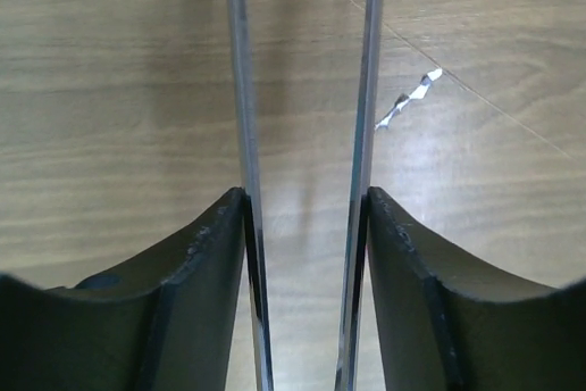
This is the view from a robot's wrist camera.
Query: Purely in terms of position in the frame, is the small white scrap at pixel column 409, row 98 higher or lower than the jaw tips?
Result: higher
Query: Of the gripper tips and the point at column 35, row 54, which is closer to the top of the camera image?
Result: the point at column 35, row 54
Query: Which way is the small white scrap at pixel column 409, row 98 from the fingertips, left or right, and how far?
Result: 5 centimeters right
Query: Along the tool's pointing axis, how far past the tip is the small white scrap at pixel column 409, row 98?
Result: 7 centimeters
